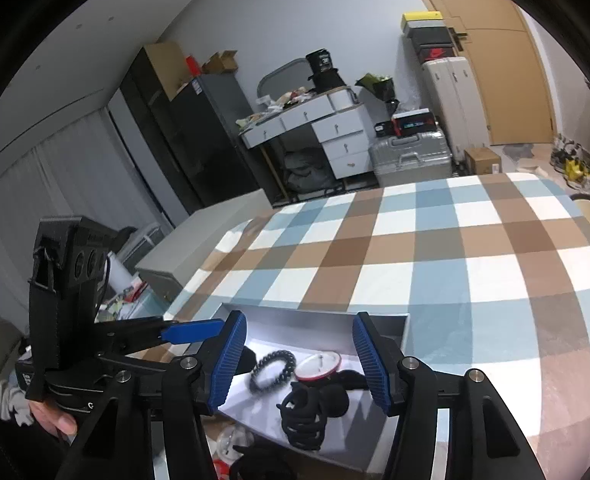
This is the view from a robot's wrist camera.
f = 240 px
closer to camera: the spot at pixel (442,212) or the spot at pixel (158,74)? It looks like the spot at pixel (442,212) is nearer.
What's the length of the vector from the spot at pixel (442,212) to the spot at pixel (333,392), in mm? Roughly 289 mm in a straight line.
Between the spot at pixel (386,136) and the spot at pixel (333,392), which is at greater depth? The spot at pixel (386,136) is the farther one.
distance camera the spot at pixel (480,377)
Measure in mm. 53 mm or so.
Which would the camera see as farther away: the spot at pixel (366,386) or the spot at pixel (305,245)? The spot at pixel (305,245) is the farther one.
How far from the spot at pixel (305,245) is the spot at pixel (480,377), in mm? About 343 mm apart.
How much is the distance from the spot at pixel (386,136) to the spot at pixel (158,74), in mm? My estimate is 2283 mm.
